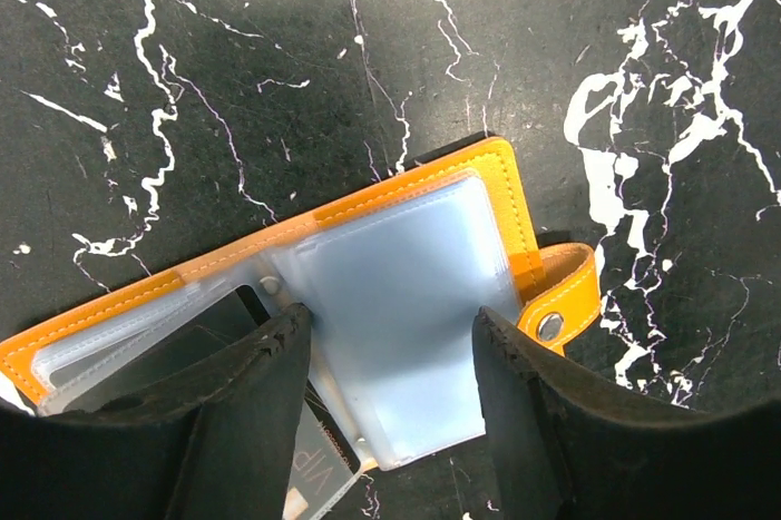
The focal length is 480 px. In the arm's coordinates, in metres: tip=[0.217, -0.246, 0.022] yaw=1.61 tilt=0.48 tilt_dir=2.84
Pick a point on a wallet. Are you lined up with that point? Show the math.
Wallet: pixel (417, 252)
Where the gripper would land: (389, 314)
Gap right in the picture ≈ 0.008 m
Gap up in the picture ≈ 0.023 m
Picture right, in the arm's axes = (cos(yaw), sin(yaw)) = (cos(1.61), sin(1.61)) = (-0.039, 0.999)
Picture up, in the arm's axes = (-sin(yaw), cos(yaw)) = (-0.999, -0.039)
Move = gap right · picture right + gap up · picture up = 0.008 · (-0.039, 0.999) + 0.023 · (-0.999, -0.039) = (-0.023, 0.007) m
New position = tip + move = (0.217, -0.246) + (-0.023, 0.007) = (0.194, -0.239) m
Length of the move = √((-0.023)² + 0.007²) = 0.024 m
Lined up (within 0.02 m)? 0.024 ≥ 0.02, so no
